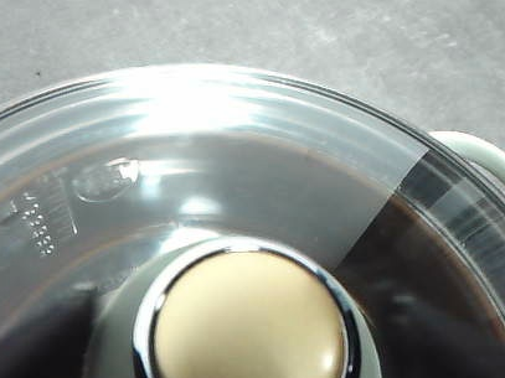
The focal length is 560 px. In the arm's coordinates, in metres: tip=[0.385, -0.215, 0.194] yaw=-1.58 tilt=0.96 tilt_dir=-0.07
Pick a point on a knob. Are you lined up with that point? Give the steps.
Knob: at (247, 348)
Going straight down, the gripper lands at: (237, 301)
Error right in the picture ≈ 0.000 m
Error up in the picture ≈ -0.016 m
Picture right, in the arm's axes = (cos(yaw), sin(yaw)) = (cos(-1.58), sin(-1.58)) = (-0.009, -1.000)
Picture up, in the arm's axes = (-sin(yaw), cos(yaw)) = (1.000, -0.009)
Move = error right · picture right + error up · picture up = 0.000 · (-0.009, -1.000) + (-0.016) · (1.000, -0.009) = (-0.016, 0.000) m
Goal = tip + move = (0.385, -0.215) + (-0.016, 0.000) = (0.369, -0.215) m
Distance to move = √((-0.016)² + 0.000²) = 0.016 m
Lined up (within 0.02 m)? 0.016 < 0.02, so yes
